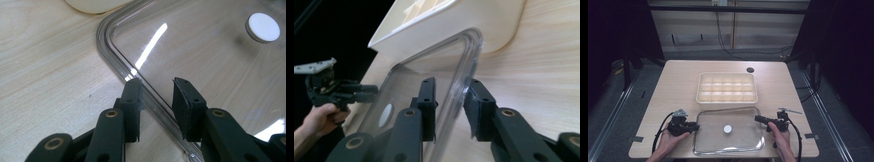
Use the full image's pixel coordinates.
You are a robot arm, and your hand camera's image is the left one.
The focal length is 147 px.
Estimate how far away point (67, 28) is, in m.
0.13
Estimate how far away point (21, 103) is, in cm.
9.4
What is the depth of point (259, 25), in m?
0.17
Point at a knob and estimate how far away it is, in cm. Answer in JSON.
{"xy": [263, 28], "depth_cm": 16.7}
